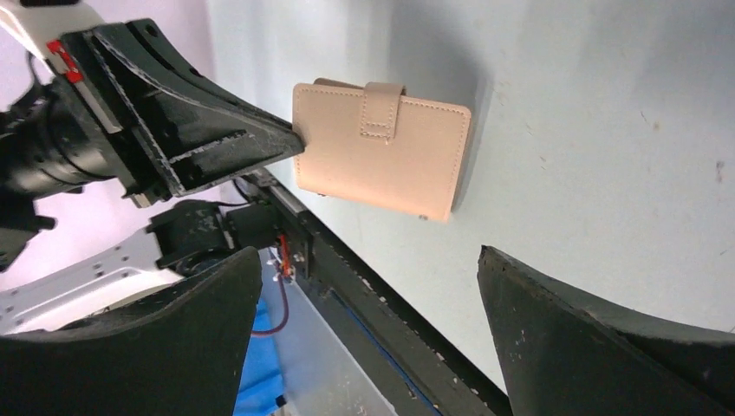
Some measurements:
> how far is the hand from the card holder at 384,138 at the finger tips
8.9cm.
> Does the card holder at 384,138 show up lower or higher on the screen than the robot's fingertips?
Higher.
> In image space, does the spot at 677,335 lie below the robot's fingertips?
Yes.
